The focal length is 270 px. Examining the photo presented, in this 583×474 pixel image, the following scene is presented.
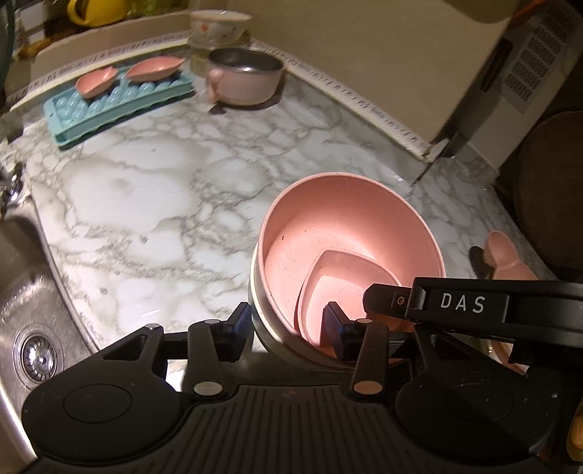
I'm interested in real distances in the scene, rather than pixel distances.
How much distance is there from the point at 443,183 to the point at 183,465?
530 millimetres

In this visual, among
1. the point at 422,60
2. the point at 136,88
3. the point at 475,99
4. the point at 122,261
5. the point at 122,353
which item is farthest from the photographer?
the point at 475,99

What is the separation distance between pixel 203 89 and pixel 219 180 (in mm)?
226

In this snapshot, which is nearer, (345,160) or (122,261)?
(122,261)

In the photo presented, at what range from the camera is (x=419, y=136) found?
0.348m

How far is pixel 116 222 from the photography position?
0.239 meters

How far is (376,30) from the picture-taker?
286 mm

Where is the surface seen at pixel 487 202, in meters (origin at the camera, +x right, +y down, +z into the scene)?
(0.428, -0.089, 0.471)

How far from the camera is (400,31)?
0.266 m

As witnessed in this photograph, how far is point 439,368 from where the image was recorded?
6.3 cm

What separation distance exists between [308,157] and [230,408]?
350 millimetres

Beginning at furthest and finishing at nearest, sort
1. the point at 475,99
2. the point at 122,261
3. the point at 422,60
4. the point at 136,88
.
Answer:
the point at 475,99, the point at 136,88, the point at 422,60, the point at 122,261

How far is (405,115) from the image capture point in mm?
344

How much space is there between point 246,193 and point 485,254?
32.6cm

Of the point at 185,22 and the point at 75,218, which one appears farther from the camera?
the point at 185,22

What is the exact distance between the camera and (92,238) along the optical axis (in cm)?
22.2

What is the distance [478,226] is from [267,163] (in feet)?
1.254

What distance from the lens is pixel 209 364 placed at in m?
0.072

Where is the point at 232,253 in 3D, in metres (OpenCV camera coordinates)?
(-0.053, 0.009, 0.257)

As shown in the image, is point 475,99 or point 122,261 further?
point 475,99

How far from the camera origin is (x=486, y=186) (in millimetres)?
492

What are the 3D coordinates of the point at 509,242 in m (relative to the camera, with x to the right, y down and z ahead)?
(0.328, -0.002, 0.308)

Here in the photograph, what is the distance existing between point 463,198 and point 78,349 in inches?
26.95
